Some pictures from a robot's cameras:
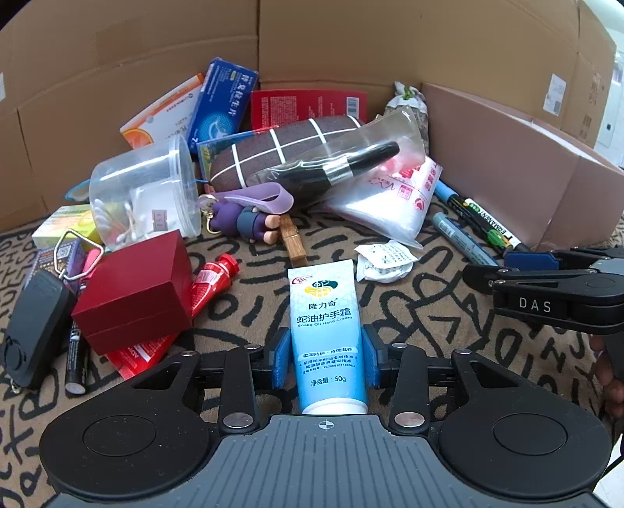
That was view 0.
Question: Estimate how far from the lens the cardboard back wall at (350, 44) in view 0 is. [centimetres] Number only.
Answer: 28.6

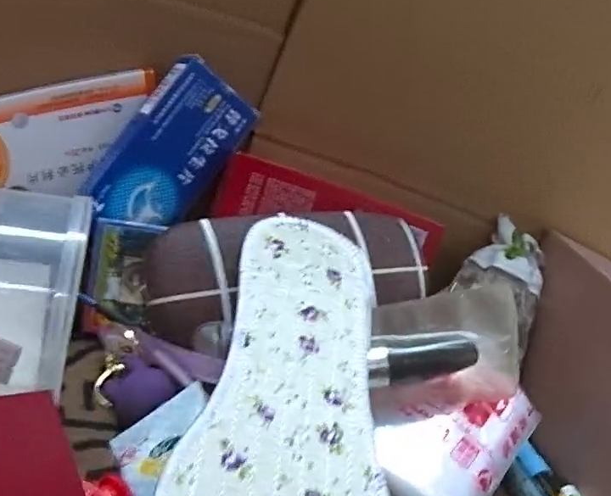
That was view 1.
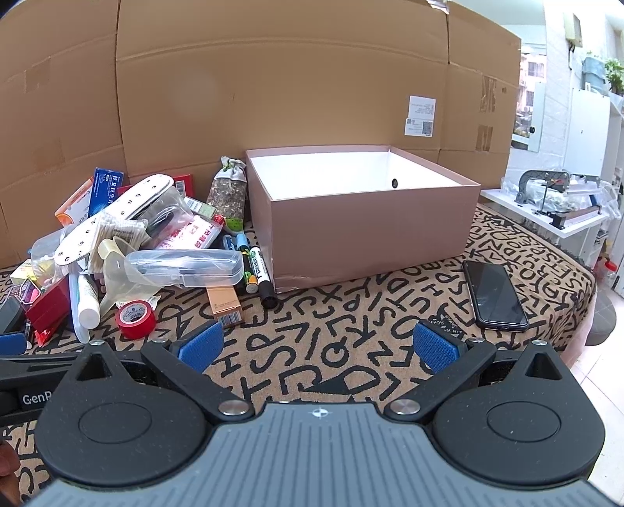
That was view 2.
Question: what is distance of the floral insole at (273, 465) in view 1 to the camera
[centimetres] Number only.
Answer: 19.4

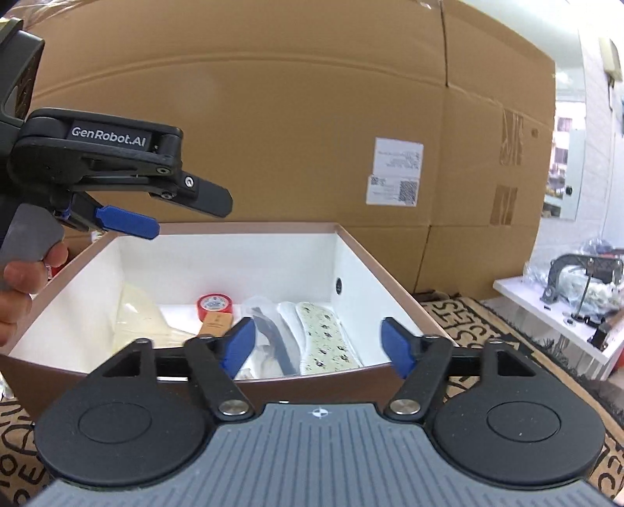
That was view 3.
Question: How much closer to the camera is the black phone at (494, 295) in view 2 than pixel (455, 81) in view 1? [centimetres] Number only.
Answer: 6.6

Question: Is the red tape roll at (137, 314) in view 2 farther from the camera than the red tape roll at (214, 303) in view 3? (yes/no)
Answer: No

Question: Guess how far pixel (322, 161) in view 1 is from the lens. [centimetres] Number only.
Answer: 39.7

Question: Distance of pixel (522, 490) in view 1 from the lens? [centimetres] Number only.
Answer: 31.9

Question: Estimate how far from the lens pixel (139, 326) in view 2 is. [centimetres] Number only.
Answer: 26.2

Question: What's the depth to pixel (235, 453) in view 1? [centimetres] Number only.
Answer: 19.2

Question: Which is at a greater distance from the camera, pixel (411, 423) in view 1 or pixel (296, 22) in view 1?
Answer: pixel (296, 22) in view 1

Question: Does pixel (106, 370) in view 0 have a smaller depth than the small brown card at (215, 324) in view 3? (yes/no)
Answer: Yes

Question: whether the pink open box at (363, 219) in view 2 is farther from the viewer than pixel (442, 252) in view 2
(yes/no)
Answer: No

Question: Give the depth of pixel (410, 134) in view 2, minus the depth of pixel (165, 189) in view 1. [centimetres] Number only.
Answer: 23.4

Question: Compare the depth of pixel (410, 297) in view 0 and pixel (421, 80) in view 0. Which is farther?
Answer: pixel (421, 80) in view 0

